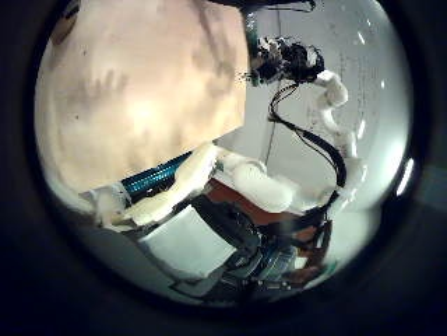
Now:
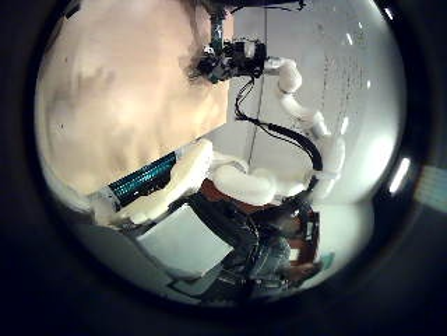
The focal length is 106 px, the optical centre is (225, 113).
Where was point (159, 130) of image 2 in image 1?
[174, 131]
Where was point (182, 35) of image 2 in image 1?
[196, 37]
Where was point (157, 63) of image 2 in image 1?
[172, 63]
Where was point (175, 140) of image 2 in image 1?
[189, 141]
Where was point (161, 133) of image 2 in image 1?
[175, 134]
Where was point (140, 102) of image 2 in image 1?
[155, 102]
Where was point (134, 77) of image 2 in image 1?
[150, 76]
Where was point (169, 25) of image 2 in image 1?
[184, 27]
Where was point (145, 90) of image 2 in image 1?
[161, 89]
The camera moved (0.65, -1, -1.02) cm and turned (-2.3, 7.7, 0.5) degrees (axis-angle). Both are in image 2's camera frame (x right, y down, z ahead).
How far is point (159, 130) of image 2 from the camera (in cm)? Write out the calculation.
In image 1: (174, 131)
Lens distortion: too large to triangulate
Depth by eye ≈ 29.8 cm
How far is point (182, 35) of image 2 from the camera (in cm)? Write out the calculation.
In image 1: (196, 37)
Lens distortion: too large to triangulate
Depth by eye ≈ 29.5 cm
